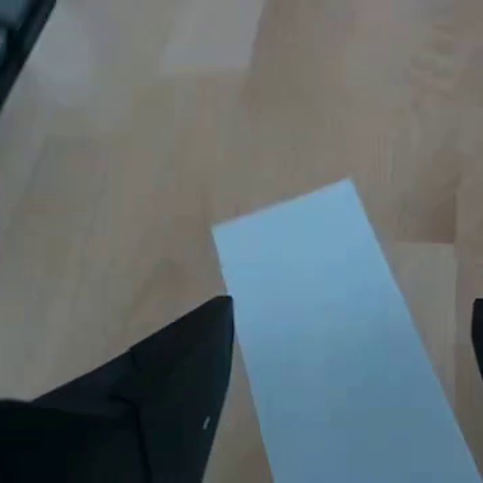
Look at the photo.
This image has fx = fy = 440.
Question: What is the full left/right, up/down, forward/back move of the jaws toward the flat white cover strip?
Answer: left: 0.3 cm, down: 1.9 cm, forward: 2.0 cm

